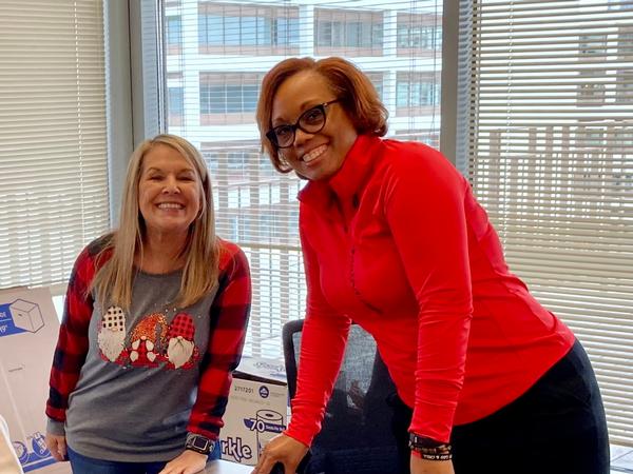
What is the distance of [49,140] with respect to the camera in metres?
3.24

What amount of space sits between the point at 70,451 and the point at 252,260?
1.25m

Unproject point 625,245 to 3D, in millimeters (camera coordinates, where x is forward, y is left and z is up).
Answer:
(2332, -897, -26)

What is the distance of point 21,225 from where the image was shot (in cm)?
319

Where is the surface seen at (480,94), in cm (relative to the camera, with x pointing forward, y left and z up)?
(255, -52, 46)

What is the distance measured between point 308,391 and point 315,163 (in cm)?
50

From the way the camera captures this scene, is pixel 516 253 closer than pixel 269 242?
Yes

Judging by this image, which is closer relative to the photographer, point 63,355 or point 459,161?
point 63,355

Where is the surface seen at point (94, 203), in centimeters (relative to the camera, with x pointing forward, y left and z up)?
(342, 95, 14)

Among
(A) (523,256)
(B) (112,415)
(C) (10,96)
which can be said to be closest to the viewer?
(B) (112,415)

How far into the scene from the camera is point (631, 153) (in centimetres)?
229

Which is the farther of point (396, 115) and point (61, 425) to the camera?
point (396, 115)

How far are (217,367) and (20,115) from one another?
1.60 meters

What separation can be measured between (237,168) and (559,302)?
1.37 meters

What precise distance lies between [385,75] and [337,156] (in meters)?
1.35

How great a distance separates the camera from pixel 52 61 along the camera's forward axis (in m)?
3.20

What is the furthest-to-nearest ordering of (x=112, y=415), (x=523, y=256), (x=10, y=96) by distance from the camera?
(x=10, y=96) → (x=523, y=256) → (x=112, y=415)

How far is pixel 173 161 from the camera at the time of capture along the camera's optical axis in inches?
82.5

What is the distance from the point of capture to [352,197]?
1.54 m

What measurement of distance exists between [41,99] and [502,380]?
7.76 ft

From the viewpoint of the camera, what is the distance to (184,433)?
208 centimetres

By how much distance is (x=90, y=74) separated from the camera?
10.9ft

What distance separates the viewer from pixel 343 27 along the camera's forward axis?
2877mm
